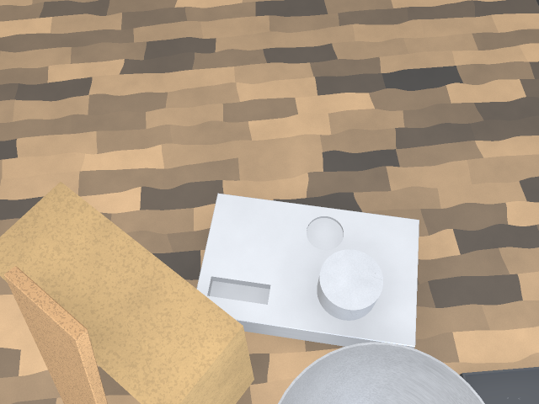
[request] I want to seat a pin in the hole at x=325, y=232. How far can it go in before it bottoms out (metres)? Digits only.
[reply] 0.003
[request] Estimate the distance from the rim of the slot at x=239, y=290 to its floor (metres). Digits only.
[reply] 0.011
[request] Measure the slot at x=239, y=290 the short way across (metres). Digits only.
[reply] 0.016
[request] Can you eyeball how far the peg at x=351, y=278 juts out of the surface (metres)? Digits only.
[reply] 0.029
